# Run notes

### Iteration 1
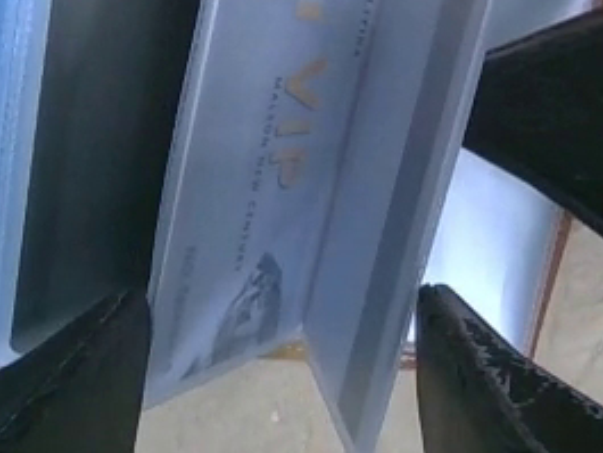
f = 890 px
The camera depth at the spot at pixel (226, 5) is 0.154 m.
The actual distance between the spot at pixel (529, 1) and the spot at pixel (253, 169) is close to 0.080 m.

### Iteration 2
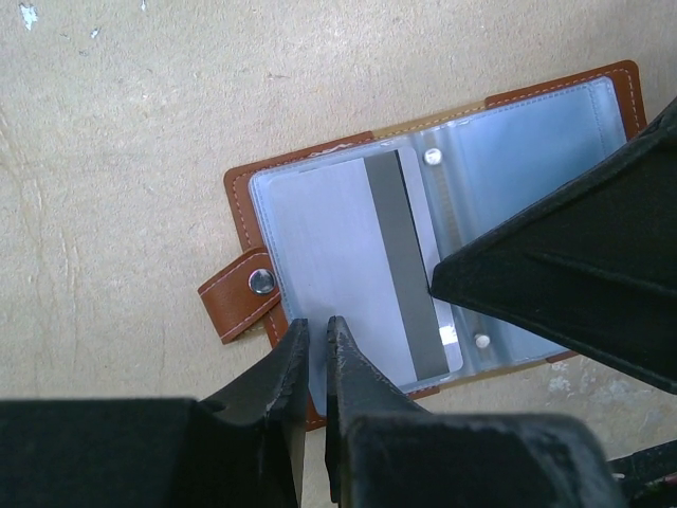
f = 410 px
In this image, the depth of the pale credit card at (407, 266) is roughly 0.152 m.
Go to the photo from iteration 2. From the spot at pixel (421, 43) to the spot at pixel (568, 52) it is 0.057 m.
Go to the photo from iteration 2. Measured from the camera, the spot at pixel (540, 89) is 0.155 m away.
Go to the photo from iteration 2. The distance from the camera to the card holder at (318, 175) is 0.147 m.
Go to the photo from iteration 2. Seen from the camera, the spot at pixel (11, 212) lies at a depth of 0.148 m.
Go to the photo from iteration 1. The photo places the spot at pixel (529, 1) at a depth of 0.200 m.
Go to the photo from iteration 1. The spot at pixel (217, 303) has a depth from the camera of 0.181 m.
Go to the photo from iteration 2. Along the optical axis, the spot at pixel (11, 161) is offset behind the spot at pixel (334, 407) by 0.076 m.
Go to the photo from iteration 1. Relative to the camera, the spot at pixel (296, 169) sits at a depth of 0.178 m.
